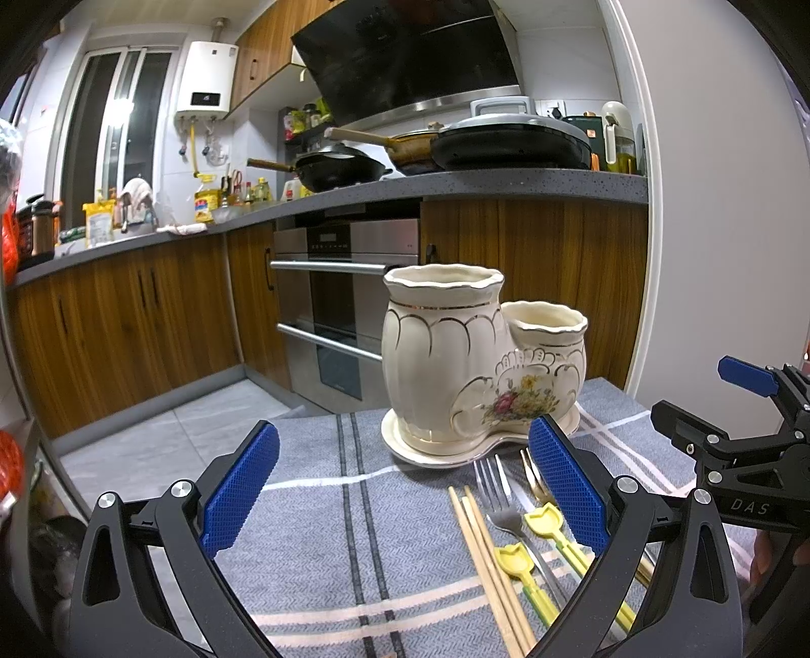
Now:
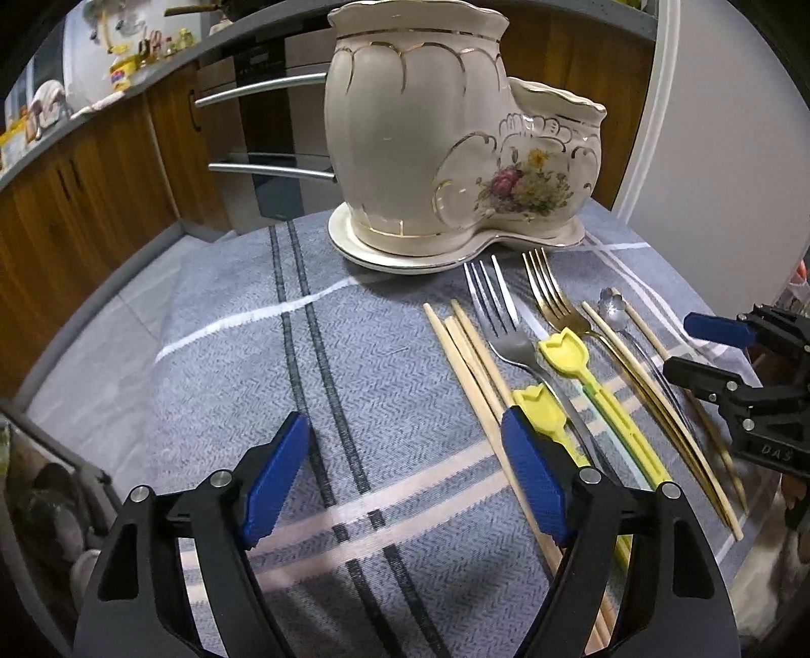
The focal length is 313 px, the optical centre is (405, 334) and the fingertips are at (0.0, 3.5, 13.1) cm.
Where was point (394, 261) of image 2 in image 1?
[425, 459]
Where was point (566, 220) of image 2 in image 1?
[562, 415]
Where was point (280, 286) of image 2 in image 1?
[343, 465]
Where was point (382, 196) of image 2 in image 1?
[418, 414]
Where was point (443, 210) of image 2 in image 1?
[458, 428]
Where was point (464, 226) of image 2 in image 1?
[476, 434]
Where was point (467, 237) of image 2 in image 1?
[479, 440]
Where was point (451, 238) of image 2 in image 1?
[466, 443]
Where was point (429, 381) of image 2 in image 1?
[440, 539]
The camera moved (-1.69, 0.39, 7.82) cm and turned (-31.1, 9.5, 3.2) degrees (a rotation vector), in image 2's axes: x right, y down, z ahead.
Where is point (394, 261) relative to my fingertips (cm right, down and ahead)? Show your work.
Match in image 1: (425, 459)
Lens distortion: too large to triangulate
Estimated depth ~ 15.9 cm
Right of the camera = (x - centre x) * depth / focal length = (394 - 405) * 15.9 / 313 = -0.6 cm
Down from the camera = (y - centre y) * depth / focal length = (261 - 334) * 15.9 / 313 = -3.7 cm
From the fingertips = (right, down, depth) - fingertips = (-0.6, -3.7, 15.9) - (0.0, 3.5, 13.1) = (-0.6, -7.2, 2.8) cm
Would the fingertips close on that exact spot? no
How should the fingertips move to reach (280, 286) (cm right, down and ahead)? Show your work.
Match in image 1: (343, 465)
Lens distortion: too large to triangulate
Estimated depth ~ 17.5 cm
Right of the camera ~ -7.5 cm
Down from the camera ~ -2.9 cm
From the fingertips = (right, down, depth) - fingertips = (-7.5, -2.9, 17.5) - (0.0, 3.5, 13.1) = (-7.5, -6.4, 4.4) cm
Would the fingertips close on that exact spot? no
